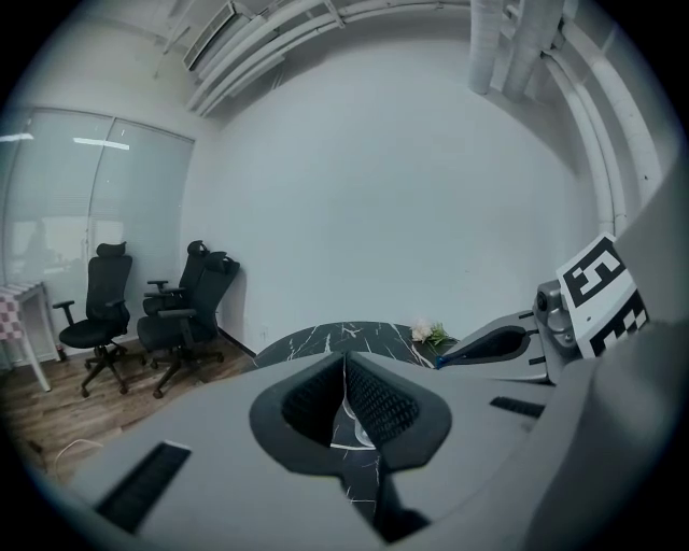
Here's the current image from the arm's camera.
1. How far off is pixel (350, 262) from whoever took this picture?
It's 87.1 cm away.
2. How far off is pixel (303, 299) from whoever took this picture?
It's 103.1 cm away.
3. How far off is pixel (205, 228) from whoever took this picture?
It's 161.9 cm away.
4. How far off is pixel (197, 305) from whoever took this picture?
It's 116.7 cm away.
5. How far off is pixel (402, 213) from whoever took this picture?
It's 73.5 cm away.
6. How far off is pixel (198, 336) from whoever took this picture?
It's 93.5 cm away.
